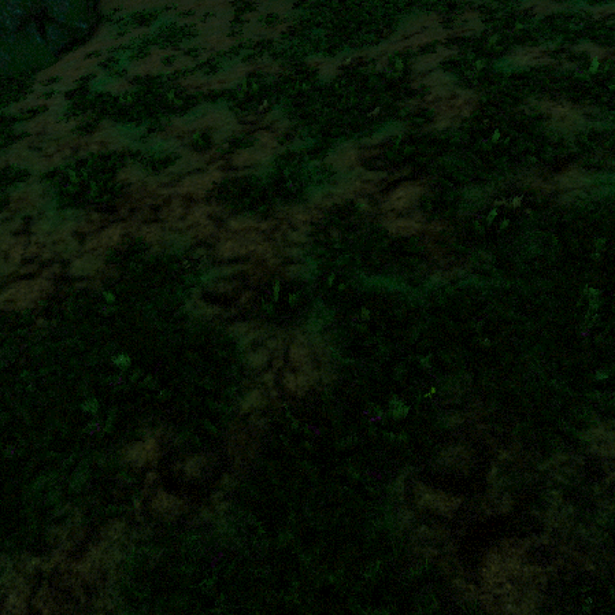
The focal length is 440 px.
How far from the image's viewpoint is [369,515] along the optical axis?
4826 mm

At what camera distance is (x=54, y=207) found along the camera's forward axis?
961cm

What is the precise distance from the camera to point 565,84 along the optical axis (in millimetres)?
9451

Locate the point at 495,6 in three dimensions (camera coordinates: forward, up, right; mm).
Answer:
(13342, 9296, 5720)

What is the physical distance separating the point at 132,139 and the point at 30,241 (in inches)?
166

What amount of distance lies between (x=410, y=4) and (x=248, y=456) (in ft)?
49.6

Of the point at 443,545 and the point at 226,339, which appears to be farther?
the point at 226,339

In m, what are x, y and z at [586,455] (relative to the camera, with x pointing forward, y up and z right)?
(4.97, -1.54, 2.93)

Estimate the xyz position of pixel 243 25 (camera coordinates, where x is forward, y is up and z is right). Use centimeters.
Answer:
(1535, 1039, -240)

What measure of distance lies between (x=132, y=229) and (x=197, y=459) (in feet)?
17.6

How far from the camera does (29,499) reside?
532 centimetres

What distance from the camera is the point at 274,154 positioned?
9765 mm

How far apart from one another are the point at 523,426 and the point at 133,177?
9.40m

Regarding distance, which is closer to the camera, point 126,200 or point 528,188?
point 528,188

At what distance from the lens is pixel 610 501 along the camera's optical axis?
4667 mm

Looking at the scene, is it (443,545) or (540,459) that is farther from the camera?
(540,459)

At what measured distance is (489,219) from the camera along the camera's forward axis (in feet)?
23.3

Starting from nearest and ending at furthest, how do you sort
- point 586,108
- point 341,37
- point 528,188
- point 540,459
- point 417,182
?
point 540,459 → point 528,188 → point 417,182 → point 586,108 → point 341,37

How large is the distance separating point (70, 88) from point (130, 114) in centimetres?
421

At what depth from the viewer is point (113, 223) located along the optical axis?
903cm

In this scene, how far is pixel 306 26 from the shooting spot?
1460 cm

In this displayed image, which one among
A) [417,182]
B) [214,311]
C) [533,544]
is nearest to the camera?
[533,544]

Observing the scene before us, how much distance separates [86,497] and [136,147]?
354 inches
